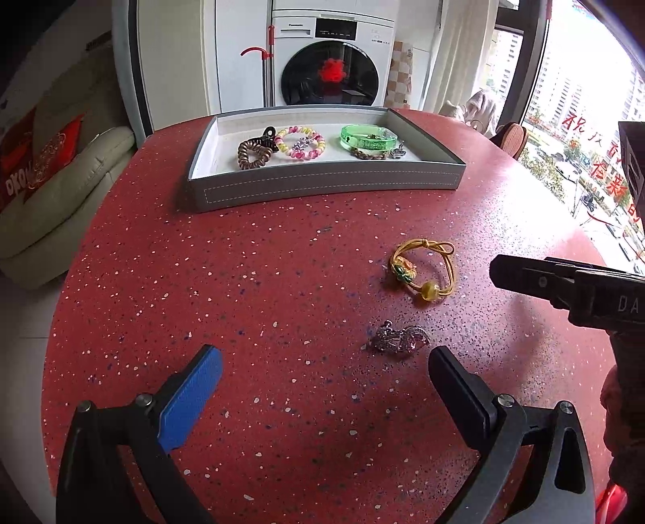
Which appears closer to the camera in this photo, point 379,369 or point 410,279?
point 379,369

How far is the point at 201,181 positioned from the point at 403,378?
0.681 feet

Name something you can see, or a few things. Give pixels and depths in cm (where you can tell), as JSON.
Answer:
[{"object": "washing machine", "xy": [331, 61]}, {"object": "silvery purple brooch", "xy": [399, 339], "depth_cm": 13.9}, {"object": "brown coil tie", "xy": [252, 155]}, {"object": "braided chain", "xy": [363, 155]}, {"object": "round red speckled table", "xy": [282, 290], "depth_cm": 16.2}, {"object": "grey tray", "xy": [323, 188], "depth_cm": 21.9}]

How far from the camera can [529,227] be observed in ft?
0.780

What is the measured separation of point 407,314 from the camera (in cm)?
15.7

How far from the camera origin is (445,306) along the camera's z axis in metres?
0.161

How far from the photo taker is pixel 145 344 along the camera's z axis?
0.426ft

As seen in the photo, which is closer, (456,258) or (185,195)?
(456,258)

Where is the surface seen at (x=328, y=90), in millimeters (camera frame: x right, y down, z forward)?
(18, -927, 994)

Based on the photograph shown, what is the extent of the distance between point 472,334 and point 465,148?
0.390m

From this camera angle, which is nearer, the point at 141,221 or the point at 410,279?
the point at 410,279

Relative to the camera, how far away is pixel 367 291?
0.165 m

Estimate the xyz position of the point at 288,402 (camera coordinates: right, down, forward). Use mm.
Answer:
(-20, 67, 120)

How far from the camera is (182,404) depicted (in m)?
0.069

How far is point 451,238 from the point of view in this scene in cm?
20.5

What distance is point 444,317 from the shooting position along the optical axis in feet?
0.513

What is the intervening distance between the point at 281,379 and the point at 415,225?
0.169 m

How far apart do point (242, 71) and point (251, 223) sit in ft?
3.879
